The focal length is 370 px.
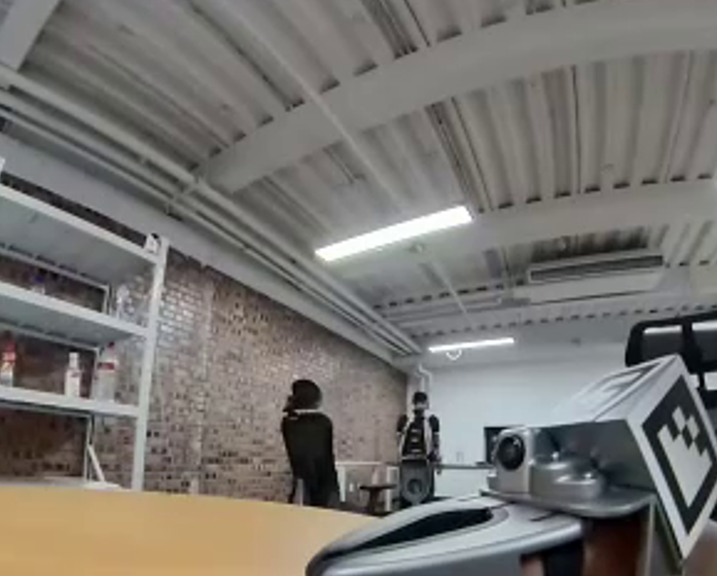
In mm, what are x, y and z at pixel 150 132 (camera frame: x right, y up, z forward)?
(-1180, 1011, 2101)

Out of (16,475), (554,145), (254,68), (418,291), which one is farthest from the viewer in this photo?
(418,291)

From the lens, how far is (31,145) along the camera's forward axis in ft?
5.248

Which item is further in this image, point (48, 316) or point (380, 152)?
point (380, 152)

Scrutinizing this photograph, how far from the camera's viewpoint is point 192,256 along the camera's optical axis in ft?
8.419

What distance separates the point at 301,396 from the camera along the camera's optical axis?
1797 millimetres

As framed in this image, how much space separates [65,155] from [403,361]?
4156 millimetres

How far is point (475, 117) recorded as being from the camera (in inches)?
93.54

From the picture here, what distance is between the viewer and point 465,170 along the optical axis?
279.2cm

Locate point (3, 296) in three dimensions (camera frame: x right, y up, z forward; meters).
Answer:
(-1.284, 0.069, 1.039)

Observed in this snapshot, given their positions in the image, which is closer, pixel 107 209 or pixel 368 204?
pixel 107 209

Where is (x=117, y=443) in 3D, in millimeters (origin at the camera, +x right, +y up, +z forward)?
(-1352, -818, 1698)

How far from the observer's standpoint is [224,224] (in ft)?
8.540

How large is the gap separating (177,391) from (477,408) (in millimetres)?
3604

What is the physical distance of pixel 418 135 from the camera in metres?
2.486

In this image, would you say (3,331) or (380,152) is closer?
(3,331)

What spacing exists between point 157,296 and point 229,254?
1.216m

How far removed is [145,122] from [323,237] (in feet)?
5.691

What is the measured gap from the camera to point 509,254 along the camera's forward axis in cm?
366.7

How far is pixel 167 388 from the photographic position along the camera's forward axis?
216.4 cm

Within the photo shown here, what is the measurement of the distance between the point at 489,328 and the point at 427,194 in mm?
2391

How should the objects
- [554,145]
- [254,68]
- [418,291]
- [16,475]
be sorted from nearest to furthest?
[16,475], [254,68], [554,145], [418,291]

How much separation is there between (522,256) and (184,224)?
9.794 ft
